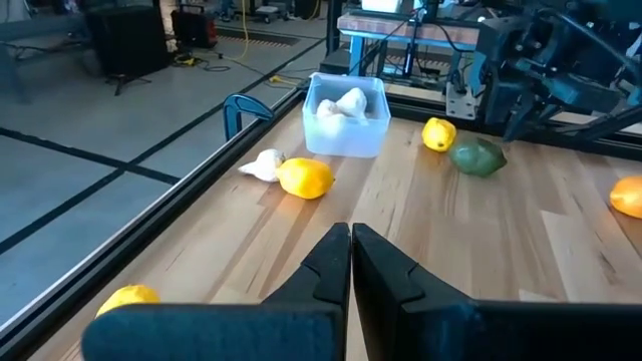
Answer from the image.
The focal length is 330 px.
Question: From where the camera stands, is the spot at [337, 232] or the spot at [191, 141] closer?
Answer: spot at [337, 232]

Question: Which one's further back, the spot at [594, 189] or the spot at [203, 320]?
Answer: spot at [594, 189]

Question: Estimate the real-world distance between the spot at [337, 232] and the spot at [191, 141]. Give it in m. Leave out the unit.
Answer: 2.333

